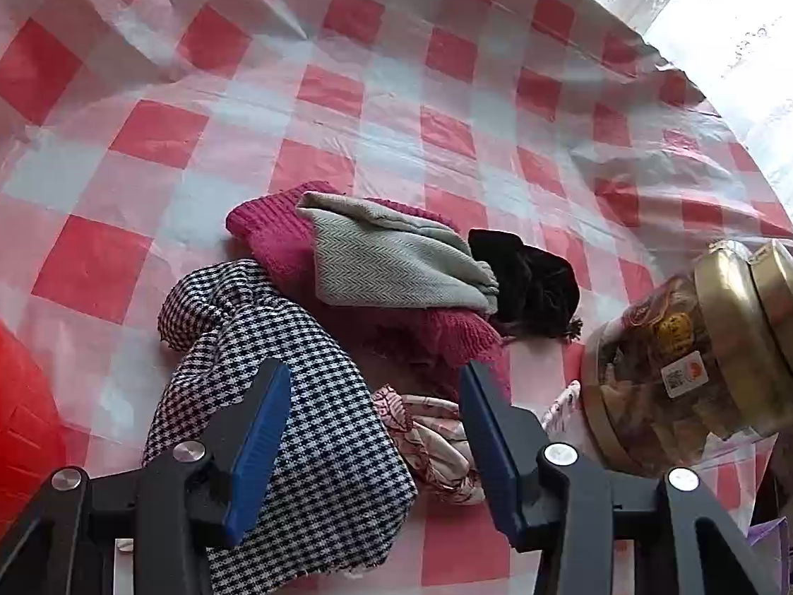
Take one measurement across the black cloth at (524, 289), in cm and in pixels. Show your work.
True size ≈ 6.5 cm
Opposite edges: (524, 244), (524, 337)
Size in the image = 337 - 244 = 93 px
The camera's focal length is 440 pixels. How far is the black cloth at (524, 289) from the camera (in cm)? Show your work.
Depth = focal length × true size / size in the image = 440 × 6.5 / 93 = 30.8 cm
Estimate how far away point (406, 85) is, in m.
0.400
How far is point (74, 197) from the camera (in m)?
0.211
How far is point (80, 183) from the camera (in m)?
0.217
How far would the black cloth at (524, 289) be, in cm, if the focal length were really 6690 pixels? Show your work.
Depth = focal length × true size / size in the image = 6690 × 6.5 / 93 = 467.6 cm
